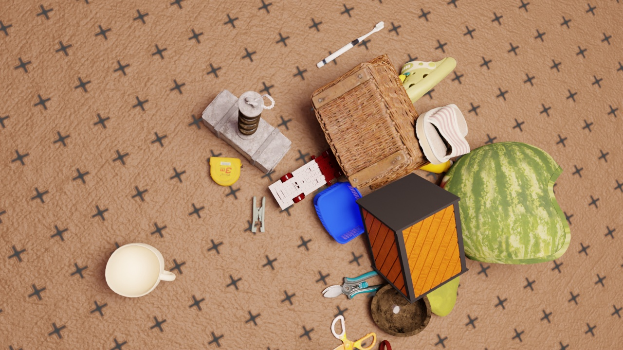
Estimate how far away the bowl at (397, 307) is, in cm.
93.8
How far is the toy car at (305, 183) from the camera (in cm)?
93.3
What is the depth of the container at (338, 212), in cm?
93.2
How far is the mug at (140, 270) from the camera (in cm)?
84.5
